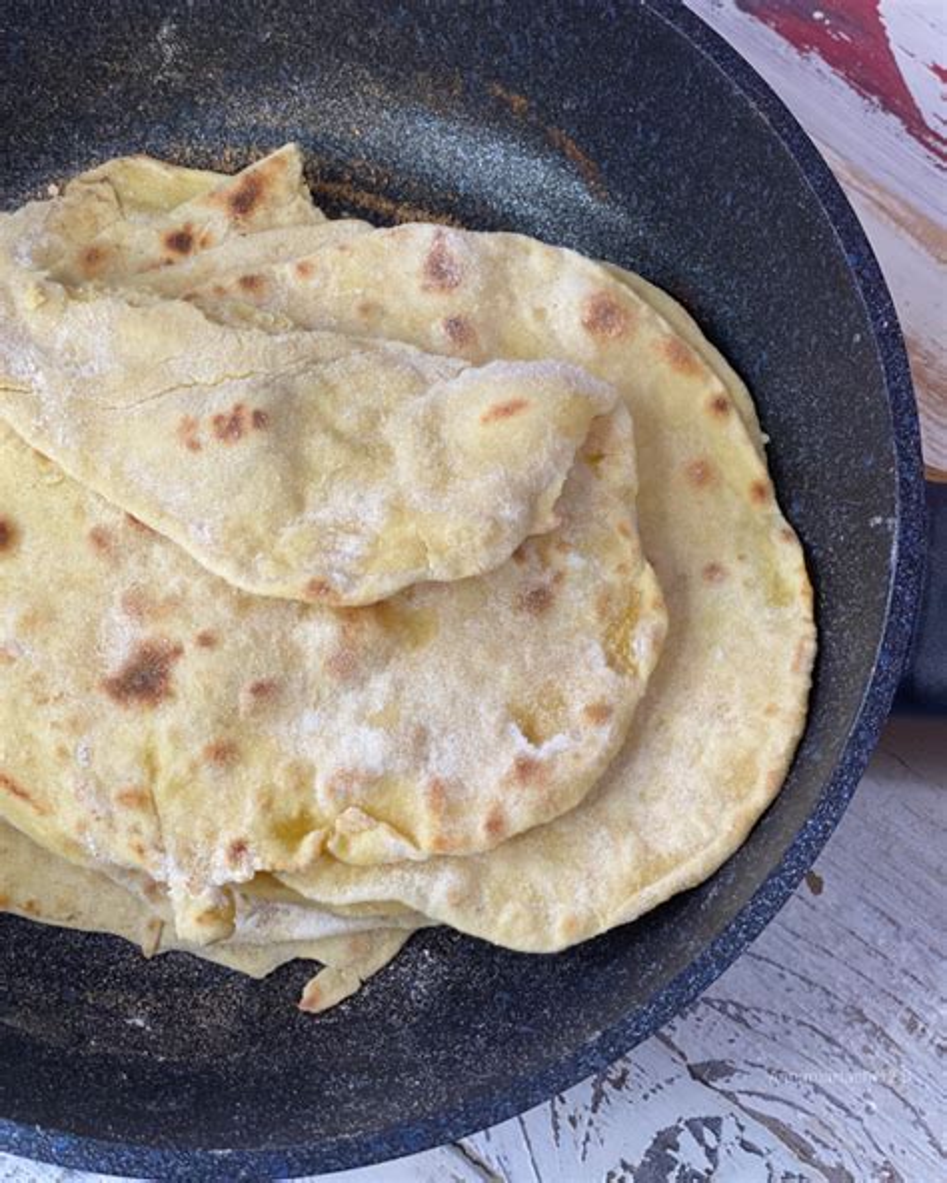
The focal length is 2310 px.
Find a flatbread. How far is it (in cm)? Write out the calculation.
Location: (688, 544)
Opposite edges: (520, 238), (676, 886)
Size in pixels = √((676 - 520)² + (886 - 238)²) = 667 px
Real size ≈ 14.5 cm
Distance from the camera = focal length × real size / size in pixels = 2310 × 14.5 / 667 = 50.2 cm
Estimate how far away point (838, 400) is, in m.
0.504
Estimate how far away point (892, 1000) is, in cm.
54.7
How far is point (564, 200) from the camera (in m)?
0.555
